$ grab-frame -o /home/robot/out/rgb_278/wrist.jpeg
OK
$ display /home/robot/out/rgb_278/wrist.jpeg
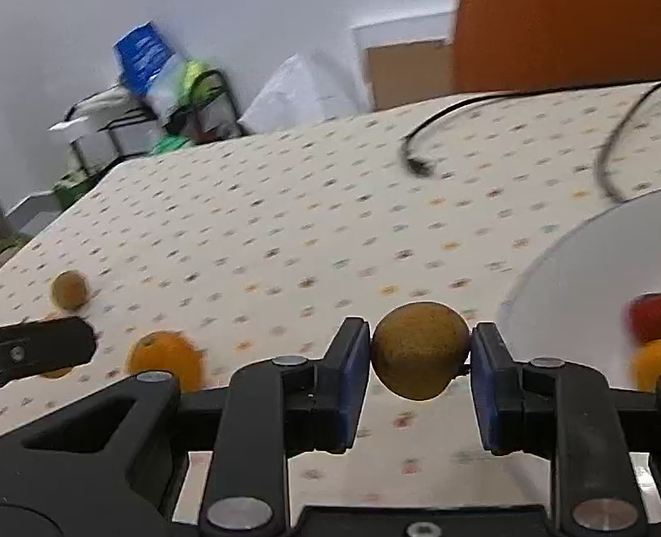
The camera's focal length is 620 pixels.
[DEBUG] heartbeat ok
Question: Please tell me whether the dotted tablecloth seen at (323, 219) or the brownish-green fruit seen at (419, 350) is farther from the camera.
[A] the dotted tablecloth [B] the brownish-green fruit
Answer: A

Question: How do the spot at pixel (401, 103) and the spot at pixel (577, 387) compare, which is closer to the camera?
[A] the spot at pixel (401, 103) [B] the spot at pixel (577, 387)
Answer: B

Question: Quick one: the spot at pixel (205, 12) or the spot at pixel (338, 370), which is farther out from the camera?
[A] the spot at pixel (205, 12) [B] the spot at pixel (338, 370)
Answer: A

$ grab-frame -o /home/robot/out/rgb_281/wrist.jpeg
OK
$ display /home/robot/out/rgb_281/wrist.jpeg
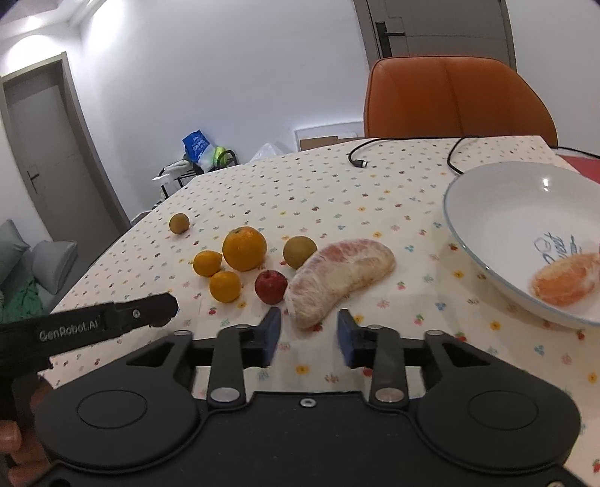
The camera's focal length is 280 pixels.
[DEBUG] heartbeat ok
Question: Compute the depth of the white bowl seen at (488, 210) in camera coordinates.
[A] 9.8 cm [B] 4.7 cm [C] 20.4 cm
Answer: C

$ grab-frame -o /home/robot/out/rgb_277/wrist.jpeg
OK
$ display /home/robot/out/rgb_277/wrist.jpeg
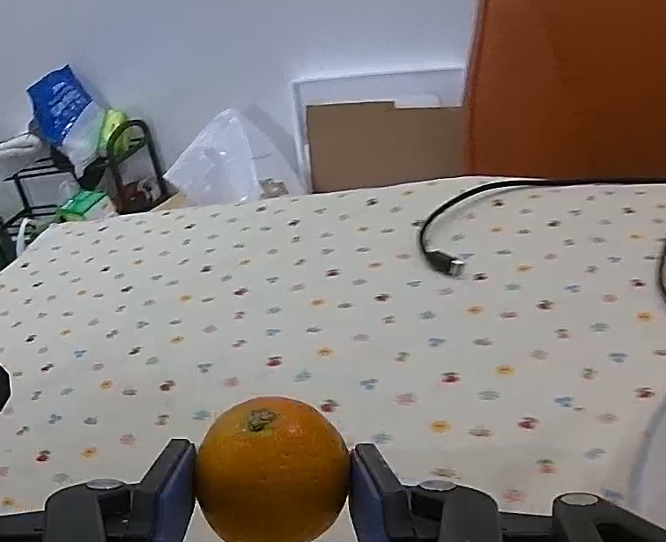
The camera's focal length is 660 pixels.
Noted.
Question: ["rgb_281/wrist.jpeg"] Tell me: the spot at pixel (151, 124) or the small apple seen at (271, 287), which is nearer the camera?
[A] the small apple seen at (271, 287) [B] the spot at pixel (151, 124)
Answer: A

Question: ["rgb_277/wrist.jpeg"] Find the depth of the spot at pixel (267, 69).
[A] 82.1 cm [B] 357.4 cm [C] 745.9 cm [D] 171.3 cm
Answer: D

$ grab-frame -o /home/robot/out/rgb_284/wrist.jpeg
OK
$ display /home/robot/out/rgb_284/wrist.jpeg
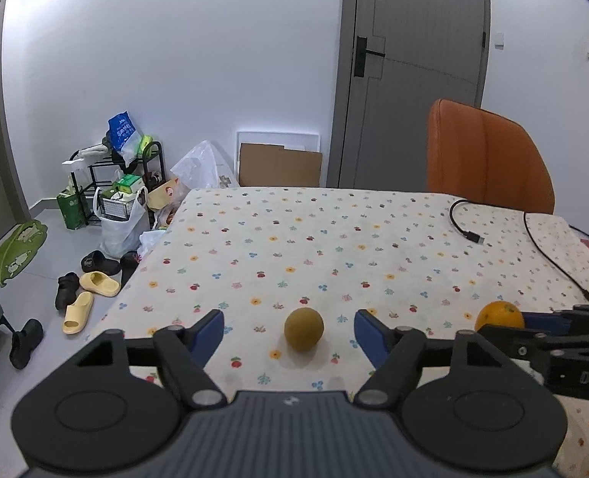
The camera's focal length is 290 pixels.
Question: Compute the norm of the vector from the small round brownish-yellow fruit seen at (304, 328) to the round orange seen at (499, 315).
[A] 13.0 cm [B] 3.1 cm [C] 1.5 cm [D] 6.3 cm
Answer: A

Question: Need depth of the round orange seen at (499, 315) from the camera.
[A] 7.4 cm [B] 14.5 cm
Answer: B

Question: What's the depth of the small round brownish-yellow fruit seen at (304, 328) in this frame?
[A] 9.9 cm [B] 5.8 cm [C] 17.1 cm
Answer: C

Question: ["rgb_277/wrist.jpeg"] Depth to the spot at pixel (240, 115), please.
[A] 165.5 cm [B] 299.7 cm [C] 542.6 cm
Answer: A

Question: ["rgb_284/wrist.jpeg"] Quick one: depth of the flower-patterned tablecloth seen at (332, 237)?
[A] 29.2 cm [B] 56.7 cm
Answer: A

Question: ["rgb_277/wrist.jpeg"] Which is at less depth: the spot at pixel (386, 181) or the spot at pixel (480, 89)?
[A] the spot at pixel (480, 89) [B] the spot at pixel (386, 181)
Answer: A

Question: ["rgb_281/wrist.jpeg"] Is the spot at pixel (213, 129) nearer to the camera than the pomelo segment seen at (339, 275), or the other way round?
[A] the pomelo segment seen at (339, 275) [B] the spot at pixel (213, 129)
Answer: A

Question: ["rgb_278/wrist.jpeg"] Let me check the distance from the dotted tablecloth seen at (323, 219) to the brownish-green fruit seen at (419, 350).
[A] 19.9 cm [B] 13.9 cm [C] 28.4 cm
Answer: C

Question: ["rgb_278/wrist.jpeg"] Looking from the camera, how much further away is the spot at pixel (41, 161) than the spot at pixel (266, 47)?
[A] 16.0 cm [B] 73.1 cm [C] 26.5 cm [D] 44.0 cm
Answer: B

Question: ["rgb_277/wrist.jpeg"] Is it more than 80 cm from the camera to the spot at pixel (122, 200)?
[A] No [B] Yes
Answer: B

